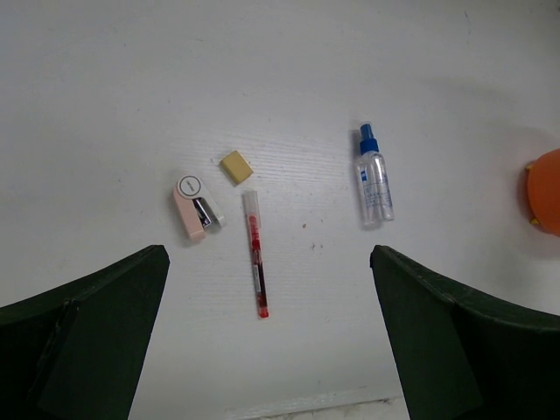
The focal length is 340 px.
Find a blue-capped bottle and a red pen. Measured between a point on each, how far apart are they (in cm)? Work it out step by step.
Blue-capped bottle: pixel (376, 200), depth ≈ 42.4 cm
Red pen: pixel (249, 196), depth ≈ 38.4 cm
Difference in the image plane ≈ 15.3 cm
Depth difference = 42.4 − 38.4 = 4.0 cm
Straight-line distance = √(difference in the image plane² + depth difference²) = √(15.3² + 4.0²) = 15.8 cm
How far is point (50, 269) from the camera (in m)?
0.313
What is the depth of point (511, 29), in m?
0.605
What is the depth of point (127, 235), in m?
0.340
